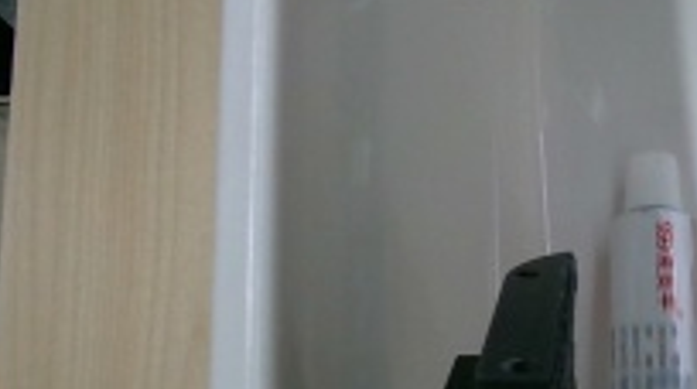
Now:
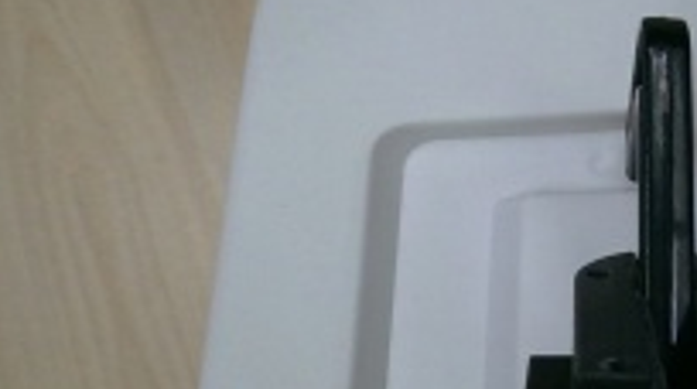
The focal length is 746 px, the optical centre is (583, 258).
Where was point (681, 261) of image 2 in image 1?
moved
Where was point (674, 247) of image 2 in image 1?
moved
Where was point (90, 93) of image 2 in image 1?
out of view
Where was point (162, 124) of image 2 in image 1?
out of view
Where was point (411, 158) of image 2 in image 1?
out of view
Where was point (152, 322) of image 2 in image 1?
out of view
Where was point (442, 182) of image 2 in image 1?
out of view
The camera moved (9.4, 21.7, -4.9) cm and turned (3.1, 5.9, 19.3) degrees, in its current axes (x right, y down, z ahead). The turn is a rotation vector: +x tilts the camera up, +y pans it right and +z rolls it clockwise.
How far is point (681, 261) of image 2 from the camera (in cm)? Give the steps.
Same point in image 1: it moved, so can't triangulate
Depth ≈ 9.2 cm
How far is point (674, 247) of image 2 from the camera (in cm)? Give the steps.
Same point in image 1: it moved, so can't triangulate
Depth ≈ 9.2 cm
